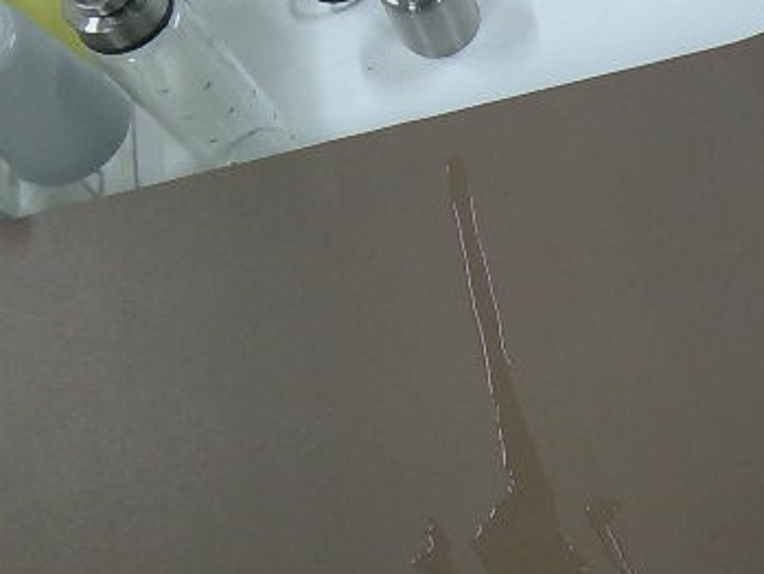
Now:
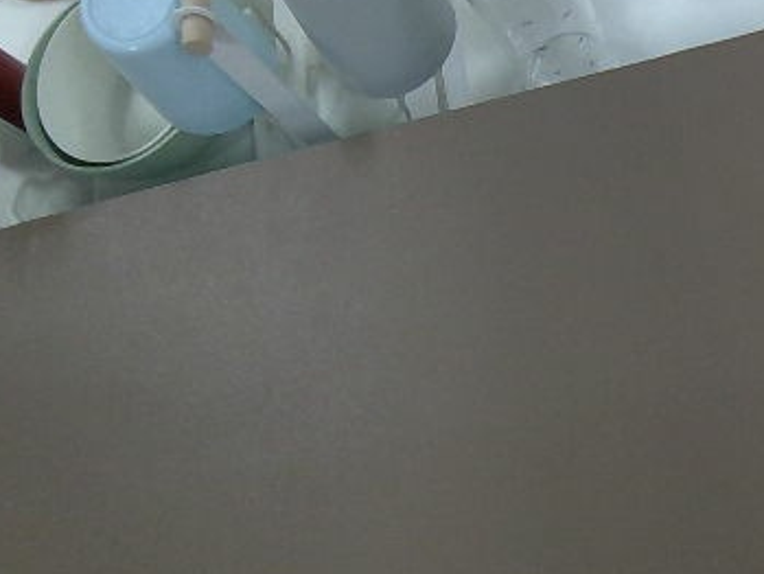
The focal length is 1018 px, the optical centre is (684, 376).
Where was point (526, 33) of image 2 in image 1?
[192, 126]
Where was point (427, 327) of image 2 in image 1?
[66, 396]
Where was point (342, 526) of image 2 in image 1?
out of view
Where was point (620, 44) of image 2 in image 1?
[311, 139]
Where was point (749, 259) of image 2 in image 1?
[370, 329]
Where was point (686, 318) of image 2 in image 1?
[309, 383]
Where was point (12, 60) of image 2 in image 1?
out of view
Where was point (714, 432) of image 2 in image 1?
[327, 488]
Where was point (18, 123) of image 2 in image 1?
out of view
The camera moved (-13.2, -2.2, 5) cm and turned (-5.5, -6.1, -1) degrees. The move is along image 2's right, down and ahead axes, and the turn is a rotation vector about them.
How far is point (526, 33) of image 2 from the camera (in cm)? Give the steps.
In image 1: (192, 126)
Lens distortion: small
Without the rotation = (192, 126) rotated by (5.5, 6.1, 1) degrees = (313, 26)
Shift in x = 313 - 526 = -213 px
Pixels from centre = 313 - 684 = -371 px
Depth = (focal length * move right - pixels from centre * move ahead) / shift = (1018 * (-13.2) - (-371) * 5) / (-213) = (-13437.6 - (-1855)) / (-213) = -11582.6 / (-213) = 54.4 cm
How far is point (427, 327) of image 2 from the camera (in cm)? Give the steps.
In image 1: (66, 396)
Lens distortion: small
Without the rotation = (66, 396) rotated by (5.5, 6.1, 1) degrees = (205, 290)
Shift in x = 205 - 427 = -222 px
Pixels from centre = 205 - 684 = -479 px
Depth = (focal length * move right - pixels from centre * move ahead) / shift = (1018 * (-13.2) - (-479) * 5) / (-222) = (-13437.6 - (-2395)) / (-222) = -11042.6 / (-222) = 49.7 cm
